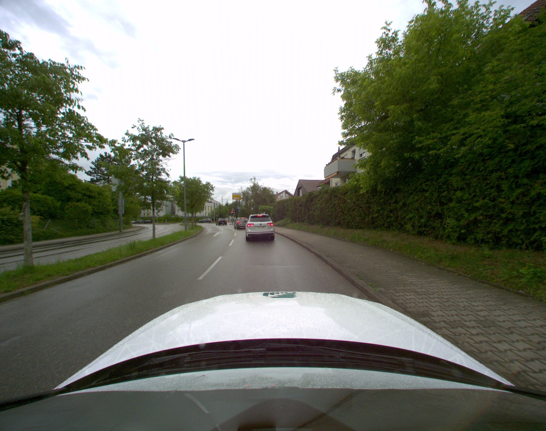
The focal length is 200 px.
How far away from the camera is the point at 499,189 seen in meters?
4.43

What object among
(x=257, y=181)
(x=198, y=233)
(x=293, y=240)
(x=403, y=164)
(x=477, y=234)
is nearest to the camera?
(x=477, y=234)

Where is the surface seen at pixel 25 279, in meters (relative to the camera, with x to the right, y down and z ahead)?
(-6.01, 1.55, 4.89)

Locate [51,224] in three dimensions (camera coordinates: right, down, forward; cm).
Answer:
(-2091, 96, 1896)

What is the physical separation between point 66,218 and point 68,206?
200 centimetres

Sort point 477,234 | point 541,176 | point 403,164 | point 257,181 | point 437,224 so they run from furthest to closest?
point 257,181, point 403,164, point 437,224, point 477,234, point 541,176

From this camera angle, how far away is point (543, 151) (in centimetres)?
375

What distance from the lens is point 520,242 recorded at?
4.21 m

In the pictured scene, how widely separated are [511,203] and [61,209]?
3181 centimetres

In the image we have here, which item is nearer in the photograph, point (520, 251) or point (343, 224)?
point (520, 251)

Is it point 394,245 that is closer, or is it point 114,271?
point 114,271

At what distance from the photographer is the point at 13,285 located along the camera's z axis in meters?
4.45

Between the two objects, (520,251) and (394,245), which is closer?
(520,251)

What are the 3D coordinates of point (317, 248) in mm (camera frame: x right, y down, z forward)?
(1700, 1397, 8560)

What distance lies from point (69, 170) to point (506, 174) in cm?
1153

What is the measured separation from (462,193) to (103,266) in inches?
412

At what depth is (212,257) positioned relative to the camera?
7861mm

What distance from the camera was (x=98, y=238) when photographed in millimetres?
19150

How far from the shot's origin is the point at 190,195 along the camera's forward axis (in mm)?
22077

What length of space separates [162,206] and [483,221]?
44.2ft

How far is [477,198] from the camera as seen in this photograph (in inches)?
191

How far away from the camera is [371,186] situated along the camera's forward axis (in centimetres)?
911

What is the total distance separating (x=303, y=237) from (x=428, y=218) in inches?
284
